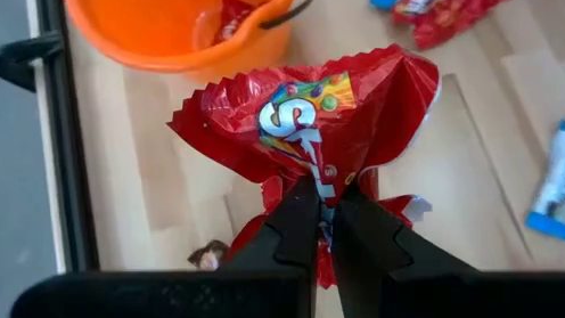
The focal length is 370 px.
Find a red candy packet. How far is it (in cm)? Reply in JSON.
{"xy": [321, 121], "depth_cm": 8.5}
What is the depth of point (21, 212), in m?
1.259
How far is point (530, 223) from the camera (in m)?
0.292
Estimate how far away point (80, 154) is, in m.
0.358
